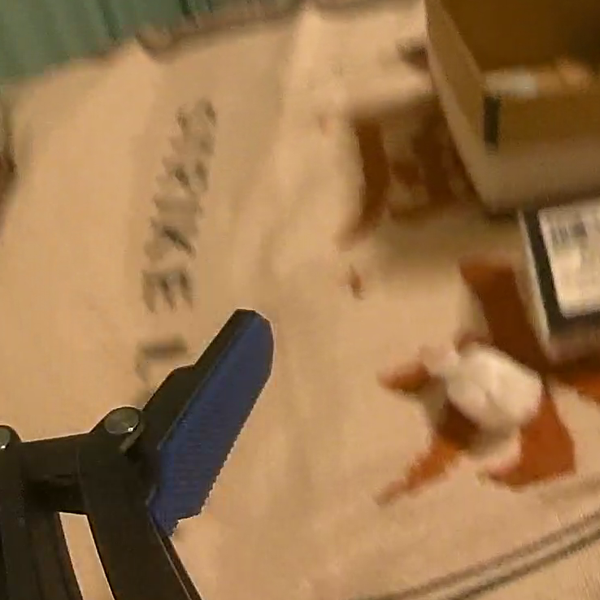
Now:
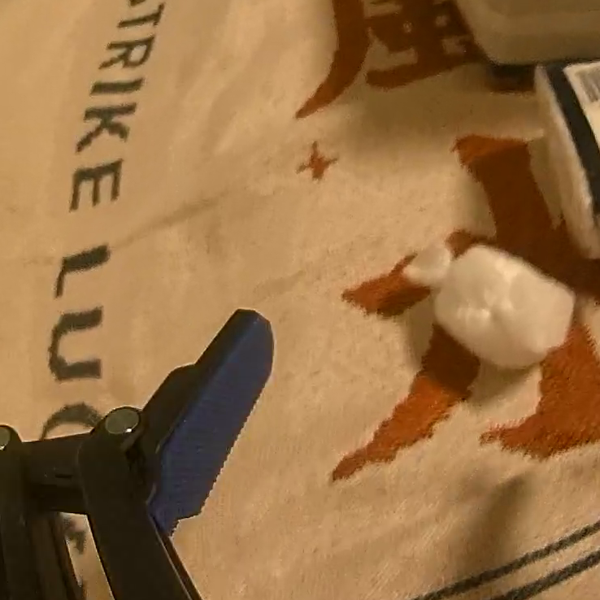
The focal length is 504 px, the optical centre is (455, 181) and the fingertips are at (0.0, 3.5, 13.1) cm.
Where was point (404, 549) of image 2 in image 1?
[426, 548]
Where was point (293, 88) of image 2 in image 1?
[331, 222]
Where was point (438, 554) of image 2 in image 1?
[449, 552]
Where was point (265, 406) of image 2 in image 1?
[323, 457]
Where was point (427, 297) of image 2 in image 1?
[440, 384]
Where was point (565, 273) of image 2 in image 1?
[537, 364]
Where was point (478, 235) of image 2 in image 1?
[476, 336]
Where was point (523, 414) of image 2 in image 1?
[508, 460]
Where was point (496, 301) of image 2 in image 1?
[488, 383]
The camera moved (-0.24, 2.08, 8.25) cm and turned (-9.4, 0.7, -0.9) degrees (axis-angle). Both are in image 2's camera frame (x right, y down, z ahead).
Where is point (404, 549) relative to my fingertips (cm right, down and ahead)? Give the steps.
Match in image 1: (426, 548)
Lens distortion: too large to triangulate
Depth by eye: about 12.2 cm
Right of the camera: about -1.6 cm
Down from the camera: about 11.1 cm
From the fingertips = (right, down, depth) - fingertips = (-1.6, 11.1, 12.2) - (0.0, 3.5, 13.1) = (-1.6, 7.6, -0.9) cm
If I closed now, would that point be between the fingertips? no
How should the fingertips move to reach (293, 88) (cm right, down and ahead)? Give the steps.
Match in image 1: (331, 222)
Lens distortion: too large to triangulate
Depth by eye: about 26.8 cm
Right of the camera: about -9.1 cm
Down from the camera: about -5.2 cm
From the fingertips = (right, down, depth) - fingertips = (-9.1, -5.2, 26.8) - (0.0, 3.5, 13.1) = (-9.1, -8.7, 13.7) cm
If I closed now, would that point be between the fingertips? no
